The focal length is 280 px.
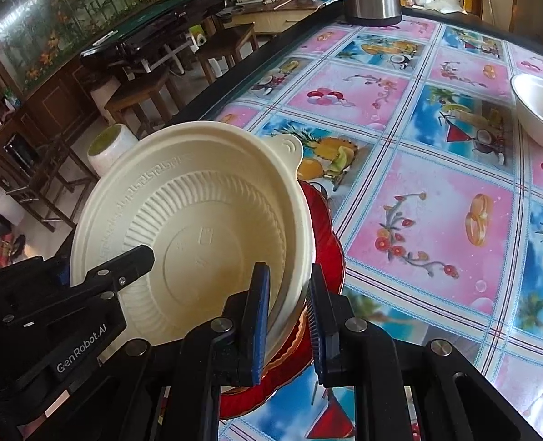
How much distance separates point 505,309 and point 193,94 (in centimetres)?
219.1

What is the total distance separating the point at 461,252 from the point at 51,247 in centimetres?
206.6

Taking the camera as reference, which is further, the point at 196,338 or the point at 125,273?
the point at 125,273

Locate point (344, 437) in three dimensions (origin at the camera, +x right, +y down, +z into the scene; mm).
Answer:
(45, 141, 136)

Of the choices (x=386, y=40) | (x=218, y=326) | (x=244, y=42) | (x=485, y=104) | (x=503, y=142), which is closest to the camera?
(x=218, y=326)

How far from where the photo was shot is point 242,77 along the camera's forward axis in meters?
0.394

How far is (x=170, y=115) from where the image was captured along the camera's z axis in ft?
4.443

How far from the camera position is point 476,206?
0.194m

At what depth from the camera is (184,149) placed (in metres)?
0.162

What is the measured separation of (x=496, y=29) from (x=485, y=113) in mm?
401

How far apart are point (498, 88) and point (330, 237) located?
34.6 centimetres

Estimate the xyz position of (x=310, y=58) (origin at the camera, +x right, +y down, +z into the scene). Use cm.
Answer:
(5.9, -24.8, 37.8)

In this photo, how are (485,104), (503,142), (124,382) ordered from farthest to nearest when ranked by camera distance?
(485,104) → (503,142) → (124,382)

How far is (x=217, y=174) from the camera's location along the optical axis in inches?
6.62

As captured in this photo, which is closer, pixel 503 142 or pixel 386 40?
pixel 503 142

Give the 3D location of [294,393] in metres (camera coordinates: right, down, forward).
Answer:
(0.014, 0.116, 0.162)

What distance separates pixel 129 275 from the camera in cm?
14.4

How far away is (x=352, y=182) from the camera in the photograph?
0.793ft

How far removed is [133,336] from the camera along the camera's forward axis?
0.482 feet

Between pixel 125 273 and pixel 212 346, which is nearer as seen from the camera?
pixel 212 346

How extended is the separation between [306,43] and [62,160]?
5.384ft

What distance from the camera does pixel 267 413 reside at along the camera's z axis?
0.157 meters

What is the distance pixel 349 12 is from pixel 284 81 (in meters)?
0.282
